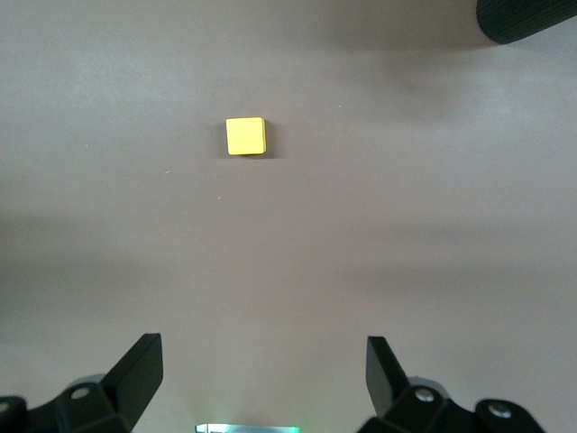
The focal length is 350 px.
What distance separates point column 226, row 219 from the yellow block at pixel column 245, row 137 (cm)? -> The distance is about 14.4 cm.
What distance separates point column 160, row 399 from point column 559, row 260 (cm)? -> The distance is about 74.3 cm.
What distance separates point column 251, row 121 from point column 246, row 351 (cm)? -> The distance is about 39.6 cm.
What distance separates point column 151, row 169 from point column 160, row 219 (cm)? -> The distance is about 8.2 cm.
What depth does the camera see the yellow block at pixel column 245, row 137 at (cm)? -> That's 48.7 cm.
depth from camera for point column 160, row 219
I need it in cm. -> About 56.5 cm.
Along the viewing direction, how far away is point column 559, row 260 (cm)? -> It's 57.4 cm away.
